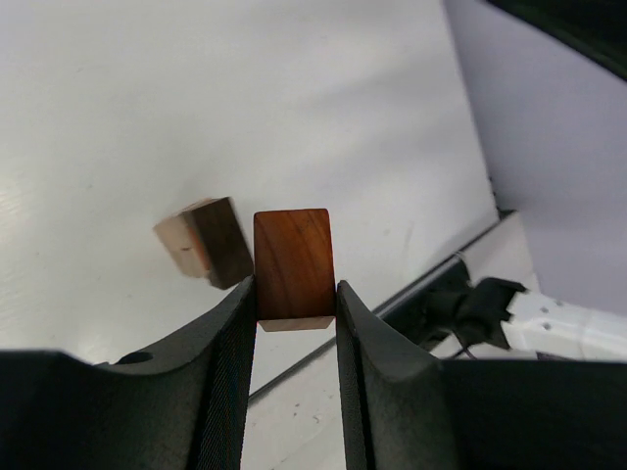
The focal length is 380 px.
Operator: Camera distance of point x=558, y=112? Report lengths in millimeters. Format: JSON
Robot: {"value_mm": 607}
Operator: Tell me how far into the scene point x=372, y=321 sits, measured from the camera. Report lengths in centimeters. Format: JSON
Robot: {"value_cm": 10}
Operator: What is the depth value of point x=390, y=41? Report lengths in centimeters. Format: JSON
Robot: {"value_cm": 57}
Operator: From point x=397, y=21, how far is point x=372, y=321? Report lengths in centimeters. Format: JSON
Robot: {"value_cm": 61}
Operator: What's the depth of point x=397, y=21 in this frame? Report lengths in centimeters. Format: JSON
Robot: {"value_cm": 58}
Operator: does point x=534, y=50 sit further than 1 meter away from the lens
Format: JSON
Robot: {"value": false}
